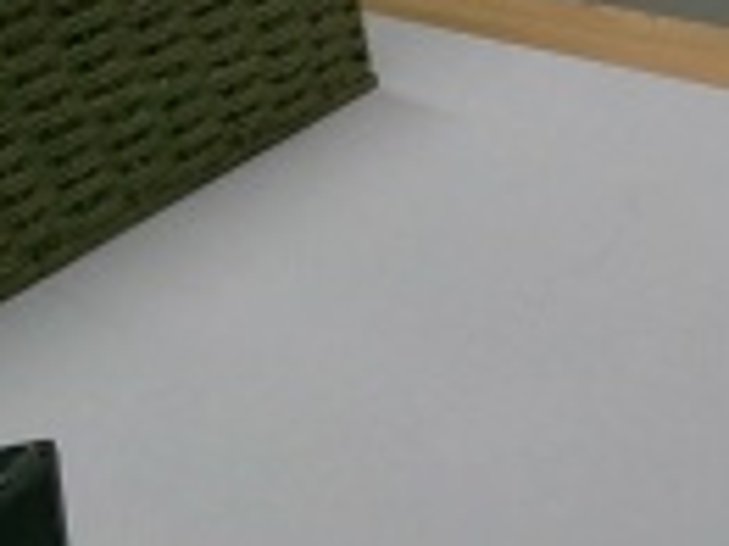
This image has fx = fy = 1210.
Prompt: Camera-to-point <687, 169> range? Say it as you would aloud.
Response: Nineteen inches

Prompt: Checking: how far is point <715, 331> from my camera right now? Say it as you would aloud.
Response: Fifteen inches

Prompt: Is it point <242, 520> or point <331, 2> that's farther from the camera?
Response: Point <331, 2>

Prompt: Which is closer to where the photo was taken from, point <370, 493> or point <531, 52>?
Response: Point <370, 493>

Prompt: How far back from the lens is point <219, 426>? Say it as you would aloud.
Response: Sixteen inches

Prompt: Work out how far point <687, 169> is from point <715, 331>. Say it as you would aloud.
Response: Four inches

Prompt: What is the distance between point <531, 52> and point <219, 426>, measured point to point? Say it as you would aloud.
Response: Eleven inches

